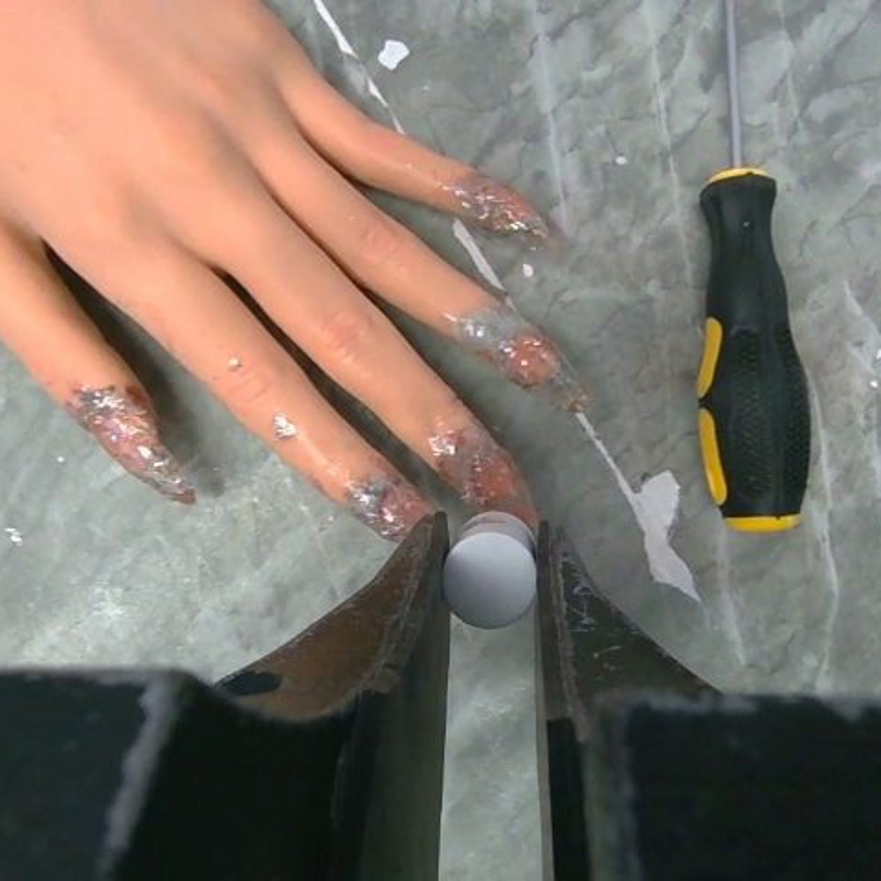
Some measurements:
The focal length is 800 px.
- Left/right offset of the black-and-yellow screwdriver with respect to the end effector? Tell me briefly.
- From here, 5.5 cm right.
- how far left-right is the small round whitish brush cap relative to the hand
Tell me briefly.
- 0.1 cm left, roughly.
